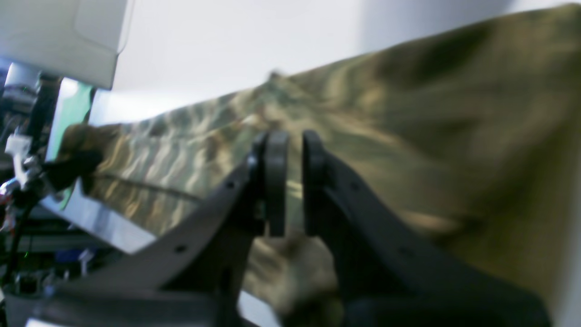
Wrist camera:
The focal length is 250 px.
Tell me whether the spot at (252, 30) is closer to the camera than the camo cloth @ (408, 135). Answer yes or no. No
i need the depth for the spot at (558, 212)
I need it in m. 0.110 metres
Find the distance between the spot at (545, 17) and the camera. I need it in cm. 12.1 centimetres
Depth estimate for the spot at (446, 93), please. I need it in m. 0.144 metres
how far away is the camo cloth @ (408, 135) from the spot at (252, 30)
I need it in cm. 21.5 centimetres
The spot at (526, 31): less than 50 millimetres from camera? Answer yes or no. No
